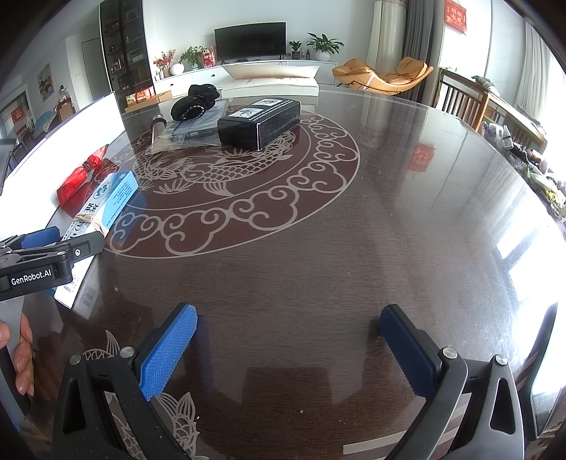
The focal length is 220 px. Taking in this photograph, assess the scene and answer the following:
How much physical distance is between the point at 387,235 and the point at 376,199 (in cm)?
4.0

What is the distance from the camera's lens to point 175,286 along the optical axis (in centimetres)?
12.5

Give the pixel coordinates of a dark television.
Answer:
(250, 39)

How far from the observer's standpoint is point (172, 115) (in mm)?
256

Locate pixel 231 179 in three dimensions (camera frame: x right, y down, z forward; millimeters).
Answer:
(-50, -58, 190)

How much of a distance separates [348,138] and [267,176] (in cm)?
13.5

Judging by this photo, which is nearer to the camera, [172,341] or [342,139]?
[172,341]

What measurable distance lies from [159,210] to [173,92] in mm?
3102

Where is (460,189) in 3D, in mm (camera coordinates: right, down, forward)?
(209, -64, 196)

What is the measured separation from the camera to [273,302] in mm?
121

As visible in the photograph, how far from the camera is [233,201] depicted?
0.563 feet

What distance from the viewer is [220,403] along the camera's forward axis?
0.277ft

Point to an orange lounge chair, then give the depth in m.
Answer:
(383, 76), 1.559 m

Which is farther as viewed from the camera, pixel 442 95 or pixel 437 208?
pixel 442 95

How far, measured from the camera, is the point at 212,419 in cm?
7.8

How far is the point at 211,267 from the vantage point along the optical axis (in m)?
0.134

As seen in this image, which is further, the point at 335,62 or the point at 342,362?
the point at 335,62

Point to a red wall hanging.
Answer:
(455, 15)

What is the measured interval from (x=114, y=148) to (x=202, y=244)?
333 millimetres

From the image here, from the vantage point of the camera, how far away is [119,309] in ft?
0.367

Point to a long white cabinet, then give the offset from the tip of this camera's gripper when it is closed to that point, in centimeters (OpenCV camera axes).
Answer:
(198, 76), offset (-111.4, -214.1, 186.7)
